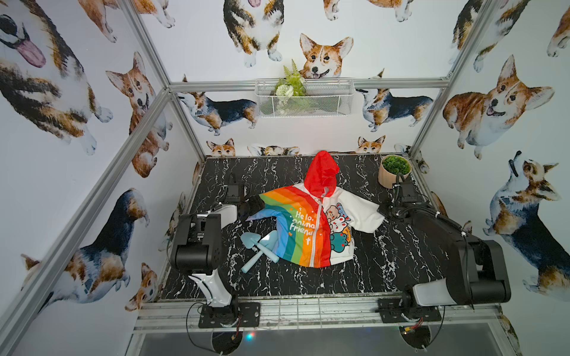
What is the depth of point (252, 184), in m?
1.121
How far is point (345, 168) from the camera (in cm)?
118.5
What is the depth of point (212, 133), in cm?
116.0
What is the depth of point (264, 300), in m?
0.792
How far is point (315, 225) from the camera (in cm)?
96.6
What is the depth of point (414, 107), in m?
1.062
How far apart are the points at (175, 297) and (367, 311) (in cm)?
68.5
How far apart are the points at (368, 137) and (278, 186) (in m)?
0.551
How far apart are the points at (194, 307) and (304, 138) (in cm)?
88.4
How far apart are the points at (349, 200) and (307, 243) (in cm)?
27.0
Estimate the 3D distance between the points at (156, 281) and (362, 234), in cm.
84.5
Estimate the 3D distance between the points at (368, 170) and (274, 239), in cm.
61.9
